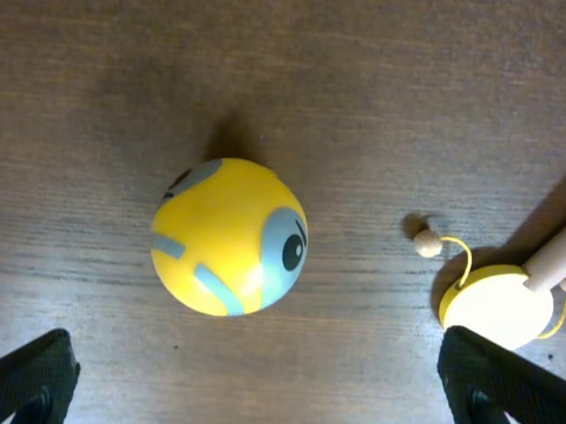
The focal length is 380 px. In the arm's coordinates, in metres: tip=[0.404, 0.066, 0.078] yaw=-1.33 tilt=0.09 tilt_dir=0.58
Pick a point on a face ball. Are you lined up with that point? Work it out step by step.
Face ball: at (230, 224)
Spot straight below the gripper: (261, 284)
Offset right in the image ≈ -0.010 m
Offset up in the image ≈ 0.019 m
Image right, in the arm's axes = (cos(yaw), sin(yaw)) = (cos(-1.33), sin(-1.33)) = (0.238, -0.971)
Image up, in the arm's axes = (-sin(yaw), cos(yaw)) = (0.971, 0.238)
Move = offset right * image right + offset up * image up = -0.010 * (0.238, -0.971) + 0.019 * (0.971, 0.238) = (0.016, 0.014) m
Target = tip + move = (0.404, 0.066) + (0.016, 0.014) = (0.420, 0.080) m
Distance to move = sqrt(0.016^2 + 0.014^2) = 0.021 m
Lined up (within 0.02 m)? 0.021 >= 0.02, so no
